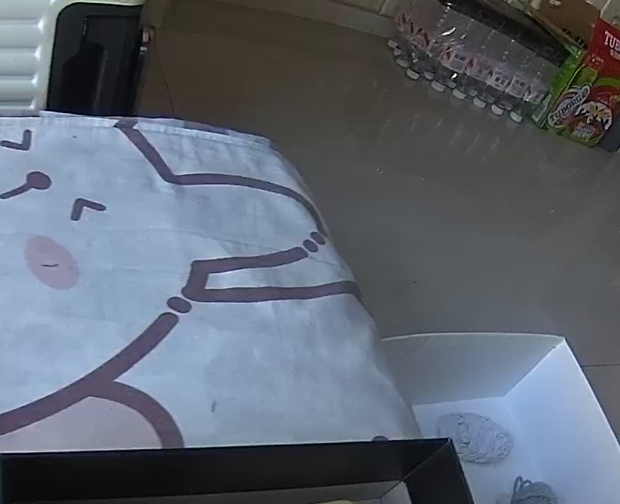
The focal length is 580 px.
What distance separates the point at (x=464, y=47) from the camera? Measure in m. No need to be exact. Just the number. 1.23
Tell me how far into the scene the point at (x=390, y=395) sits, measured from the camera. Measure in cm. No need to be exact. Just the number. 36
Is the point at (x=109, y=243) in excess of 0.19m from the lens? yes
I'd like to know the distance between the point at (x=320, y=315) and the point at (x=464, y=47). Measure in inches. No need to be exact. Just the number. 42
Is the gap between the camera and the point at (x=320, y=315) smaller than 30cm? no
